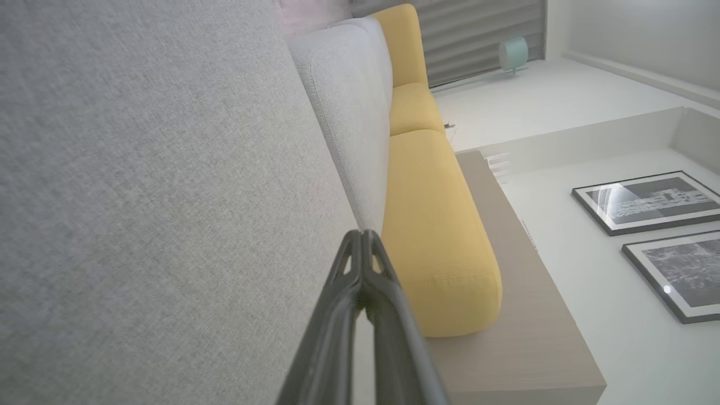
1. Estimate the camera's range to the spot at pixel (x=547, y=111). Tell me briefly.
The depth is 201.5 cm.
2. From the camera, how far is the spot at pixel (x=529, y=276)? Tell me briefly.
About 101.8 cm.
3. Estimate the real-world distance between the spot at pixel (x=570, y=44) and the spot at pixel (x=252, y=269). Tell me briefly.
roughly 412.6 cm
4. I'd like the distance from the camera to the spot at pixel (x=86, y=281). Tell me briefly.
Roughly 10.3 cm.
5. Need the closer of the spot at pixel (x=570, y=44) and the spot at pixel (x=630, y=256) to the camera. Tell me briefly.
Should be the spot at pixel (x=630, y=256).
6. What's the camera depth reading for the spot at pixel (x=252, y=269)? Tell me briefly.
Maybe 19.1 cm.
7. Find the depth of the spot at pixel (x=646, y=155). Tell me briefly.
Roughly 168.3 cm.
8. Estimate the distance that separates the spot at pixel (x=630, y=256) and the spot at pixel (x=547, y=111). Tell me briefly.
About 129.3 cm.
